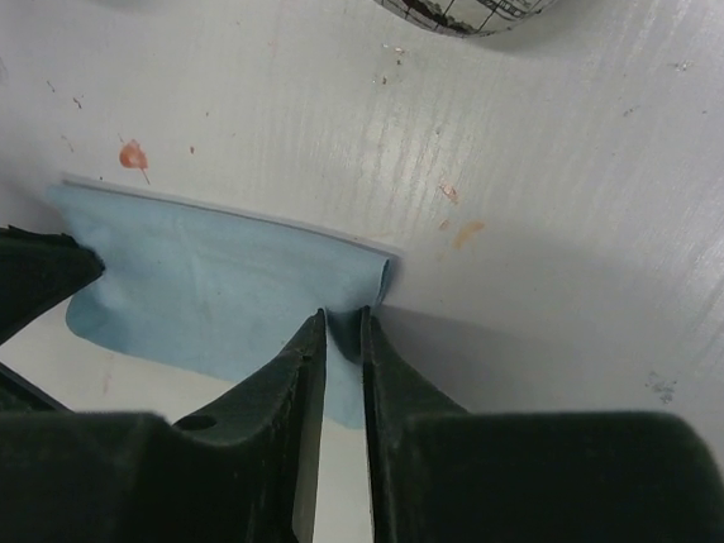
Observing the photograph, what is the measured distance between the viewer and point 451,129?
0.118m

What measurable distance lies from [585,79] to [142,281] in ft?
0.540

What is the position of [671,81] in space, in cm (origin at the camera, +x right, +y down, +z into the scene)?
(6.1, -3.7, 9.6)

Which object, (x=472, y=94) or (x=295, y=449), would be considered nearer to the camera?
(x=295, y=449)

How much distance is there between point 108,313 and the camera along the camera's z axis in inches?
8.16

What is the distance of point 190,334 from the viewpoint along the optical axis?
0.191 meters

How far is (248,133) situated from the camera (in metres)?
0.144

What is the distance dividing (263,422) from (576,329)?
0.277 ft

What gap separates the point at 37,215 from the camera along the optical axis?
206mm

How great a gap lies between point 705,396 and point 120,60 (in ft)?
0.618

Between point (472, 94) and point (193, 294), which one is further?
point (193, 294)

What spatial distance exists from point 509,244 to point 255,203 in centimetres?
7.7

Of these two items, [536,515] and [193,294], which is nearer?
[536,515]

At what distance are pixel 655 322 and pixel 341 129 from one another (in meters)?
0.090

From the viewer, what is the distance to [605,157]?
10.6 cm

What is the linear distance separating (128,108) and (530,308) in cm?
13.9

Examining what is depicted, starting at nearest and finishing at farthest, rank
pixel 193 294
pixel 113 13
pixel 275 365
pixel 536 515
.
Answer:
1. pixel 536 515
2. pixel 275 365
3. pixel 113 13
4. pixel 193 294

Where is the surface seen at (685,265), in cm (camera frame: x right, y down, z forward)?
(7.1, -0.1, 10.7)

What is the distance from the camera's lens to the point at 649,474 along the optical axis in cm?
3.1

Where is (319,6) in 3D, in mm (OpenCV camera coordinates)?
(-10, -65, 120)

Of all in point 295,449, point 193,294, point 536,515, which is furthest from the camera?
point 193,294

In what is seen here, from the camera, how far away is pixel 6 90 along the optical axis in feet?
0.605

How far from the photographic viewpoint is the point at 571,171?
110 millimetres
